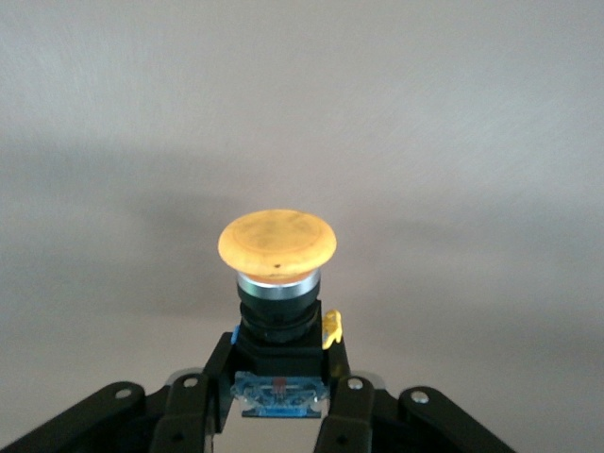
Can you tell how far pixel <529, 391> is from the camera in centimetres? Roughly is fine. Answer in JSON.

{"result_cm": 27}

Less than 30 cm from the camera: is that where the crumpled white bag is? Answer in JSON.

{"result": null}

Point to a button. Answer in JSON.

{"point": [277, 277]}

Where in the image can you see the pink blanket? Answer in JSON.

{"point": null}

